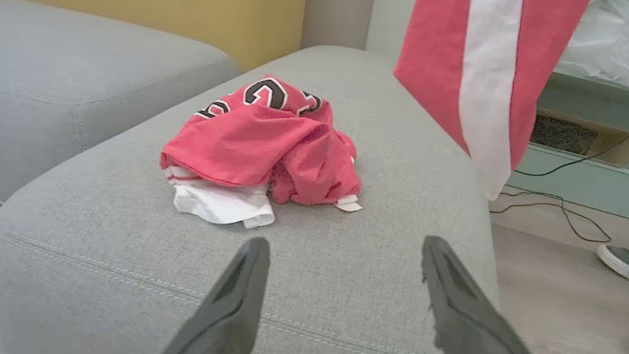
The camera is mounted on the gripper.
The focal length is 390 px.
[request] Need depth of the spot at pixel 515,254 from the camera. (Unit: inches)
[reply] Maybe 39.3 inches.
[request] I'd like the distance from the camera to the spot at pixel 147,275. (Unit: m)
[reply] I'd estimate 0.359 metres.
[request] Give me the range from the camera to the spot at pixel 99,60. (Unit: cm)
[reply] Estimated at 79.9 centimetres.
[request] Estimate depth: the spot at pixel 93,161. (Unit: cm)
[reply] 48.4 centimetres or so.
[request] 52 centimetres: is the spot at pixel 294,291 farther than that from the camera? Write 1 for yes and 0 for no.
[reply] 0
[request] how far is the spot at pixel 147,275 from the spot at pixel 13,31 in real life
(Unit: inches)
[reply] 32.2 inches or so.
